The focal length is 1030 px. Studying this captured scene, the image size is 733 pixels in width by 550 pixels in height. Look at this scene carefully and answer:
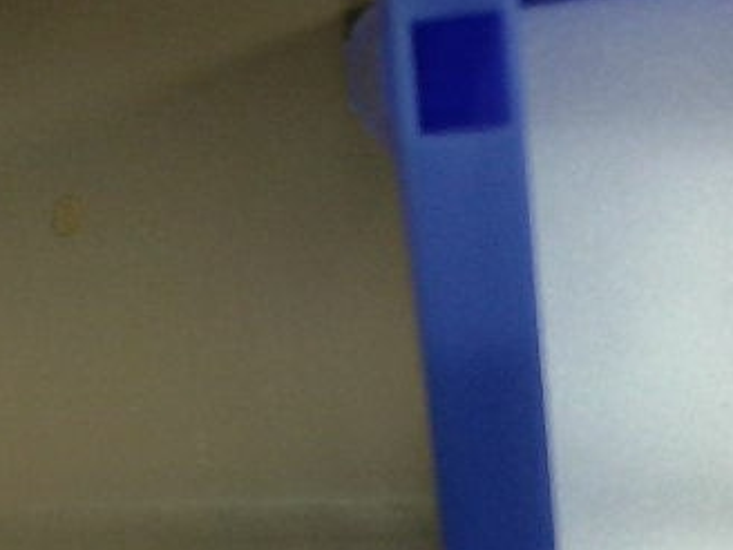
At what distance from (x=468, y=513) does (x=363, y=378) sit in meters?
0.14

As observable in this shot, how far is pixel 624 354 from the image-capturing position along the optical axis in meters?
0.24

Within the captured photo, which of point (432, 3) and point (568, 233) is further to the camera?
point (568, 233)

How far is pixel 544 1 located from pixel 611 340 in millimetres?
77

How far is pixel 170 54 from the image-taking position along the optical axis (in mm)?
226

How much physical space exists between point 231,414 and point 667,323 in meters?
0.10

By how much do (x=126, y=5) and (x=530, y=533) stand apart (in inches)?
6.39

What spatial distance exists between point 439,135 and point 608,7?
5.76 inches

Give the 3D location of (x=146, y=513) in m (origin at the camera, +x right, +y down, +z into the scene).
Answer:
(-0.053, 0.057, 0.242)

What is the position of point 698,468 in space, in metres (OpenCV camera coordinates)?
(0.077, 0.045, 0.247)

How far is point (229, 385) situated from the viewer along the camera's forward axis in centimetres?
23.8

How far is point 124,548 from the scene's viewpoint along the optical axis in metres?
0.24

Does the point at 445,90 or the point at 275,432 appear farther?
the point at 275,432

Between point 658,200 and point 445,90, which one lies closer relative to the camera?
point 445,90

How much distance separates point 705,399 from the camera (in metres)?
0.24

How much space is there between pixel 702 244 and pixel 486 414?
15.3 centimetres

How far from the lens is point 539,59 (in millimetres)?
228

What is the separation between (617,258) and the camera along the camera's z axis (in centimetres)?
23.8

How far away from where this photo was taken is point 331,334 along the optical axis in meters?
0.24

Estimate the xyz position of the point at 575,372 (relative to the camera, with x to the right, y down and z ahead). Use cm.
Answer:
(4.8, 2.2, 24.2)

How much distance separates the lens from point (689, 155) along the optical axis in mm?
235
